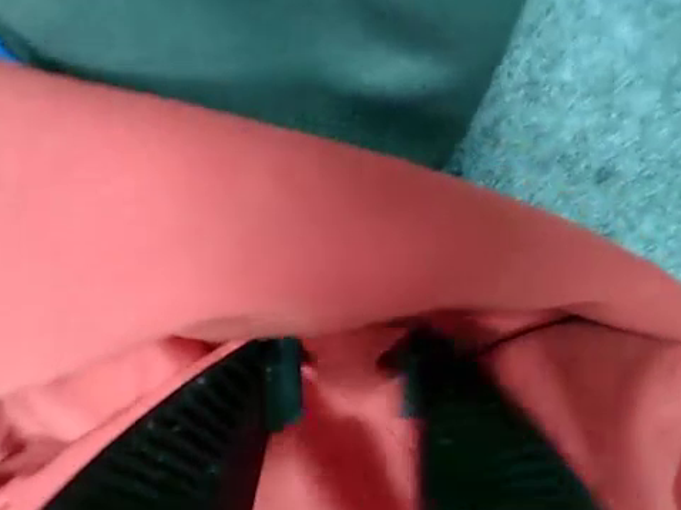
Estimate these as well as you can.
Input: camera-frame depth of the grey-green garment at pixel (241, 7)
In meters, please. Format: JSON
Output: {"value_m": 0.120}
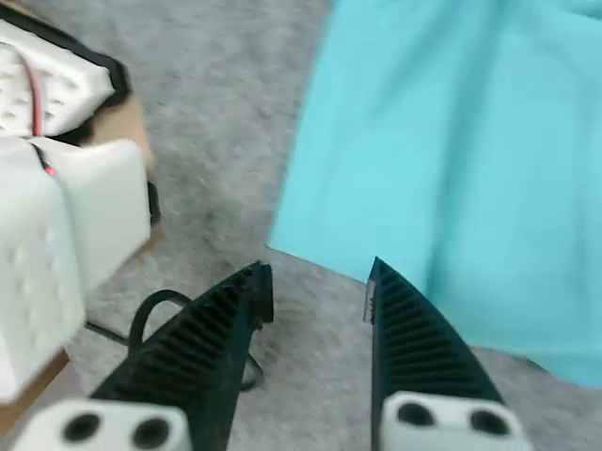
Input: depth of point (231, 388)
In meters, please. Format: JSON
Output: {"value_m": 0.099}
